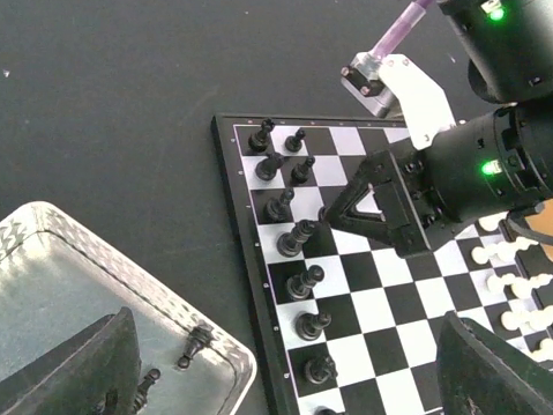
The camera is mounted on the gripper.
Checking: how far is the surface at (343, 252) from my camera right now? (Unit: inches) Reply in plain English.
The surface at (343, 252) sits 14.6 inches from the camera.
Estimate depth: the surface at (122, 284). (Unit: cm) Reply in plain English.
The distance from the camera to the surface at (122, 284) is 31.2 centimetres.
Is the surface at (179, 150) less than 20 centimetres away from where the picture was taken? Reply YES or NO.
NO
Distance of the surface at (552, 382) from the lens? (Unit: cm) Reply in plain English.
The surface at (552, 382) has a depth from the camera of 6.6 centimetres.
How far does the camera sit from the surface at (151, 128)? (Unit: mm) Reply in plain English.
Relative to the camera, the surface at (151, 128) sits at a depth of 380 millimetres.
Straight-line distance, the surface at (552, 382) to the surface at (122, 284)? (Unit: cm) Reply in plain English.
The real-world distance between the surface at (552, 382) and the surface at (122, 284) is approximately 28.7 centimetres.
